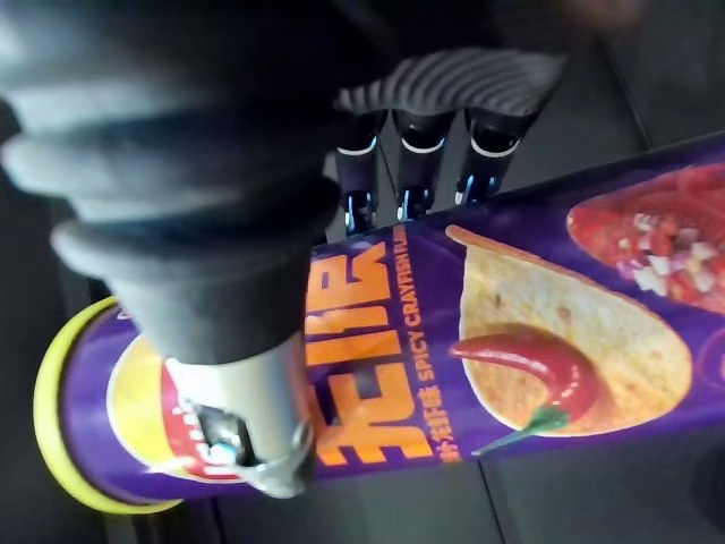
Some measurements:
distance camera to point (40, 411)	10.7 cm
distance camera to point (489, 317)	8.8 cm
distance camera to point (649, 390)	8.8 cm
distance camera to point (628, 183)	8.9 cm
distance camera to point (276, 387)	6.7 cm
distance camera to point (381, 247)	10.0 cm
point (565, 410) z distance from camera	9.0 cm
